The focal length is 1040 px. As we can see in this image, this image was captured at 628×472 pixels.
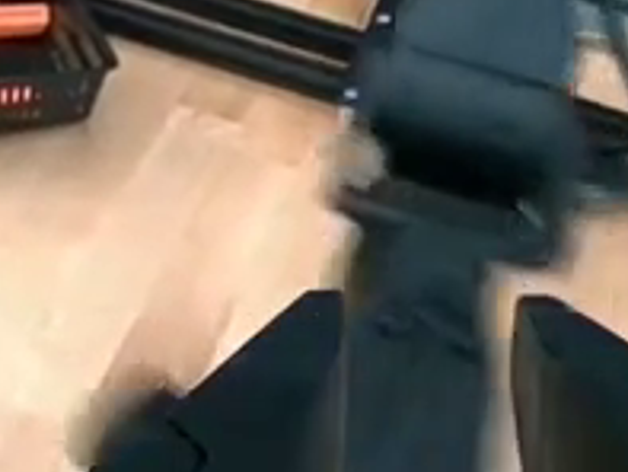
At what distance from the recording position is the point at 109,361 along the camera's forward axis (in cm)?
54.9

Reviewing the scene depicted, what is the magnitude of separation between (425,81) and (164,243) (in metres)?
0.298

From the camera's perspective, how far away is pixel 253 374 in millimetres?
84

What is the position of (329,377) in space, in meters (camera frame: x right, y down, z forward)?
(0.001, 0.012, 0.091)

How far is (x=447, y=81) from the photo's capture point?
352 mm

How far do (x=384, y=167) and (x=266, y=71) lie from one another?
40.9 cm

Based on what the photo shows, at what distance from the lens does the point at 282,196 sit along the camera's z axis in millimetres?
666

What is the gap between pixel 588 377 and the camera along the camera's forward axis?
84 mm

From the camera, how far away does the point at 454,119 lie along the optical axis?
0.351 metres

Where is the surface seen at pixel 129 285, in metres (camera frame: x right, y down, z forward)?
(-0.104, 0.027, 0.589)

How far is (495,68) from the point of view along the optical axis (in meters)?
0.355

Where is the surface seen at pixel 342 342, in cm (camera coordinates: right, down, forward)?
(0.3, 1.0, 9.8)

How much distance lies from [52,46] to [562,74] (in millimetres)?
455

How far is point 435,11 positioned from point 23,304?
310 millimetres

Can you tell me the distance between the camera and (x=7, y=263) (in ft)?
1.913

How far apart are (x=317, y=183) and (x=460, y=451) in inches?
15.61

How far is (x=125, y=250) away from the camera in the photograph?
1.996 ft
